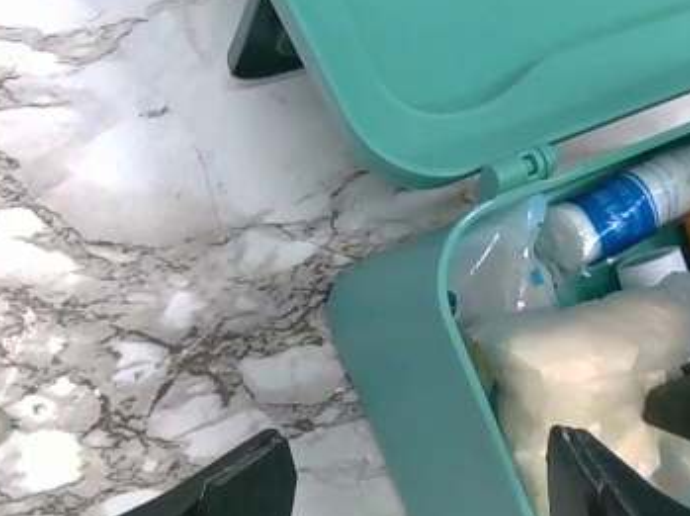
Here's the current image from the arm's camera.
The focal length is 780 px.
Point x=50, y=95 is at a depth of 29.0 cm.
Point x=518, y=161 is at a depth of 19.5 cm.
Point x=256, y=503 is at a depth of 11.9 cm.
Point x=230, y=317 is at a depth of 29.9 cm.
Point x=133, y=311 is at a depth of 28.9 cm.
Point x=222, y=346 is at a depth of 29.6 cm.
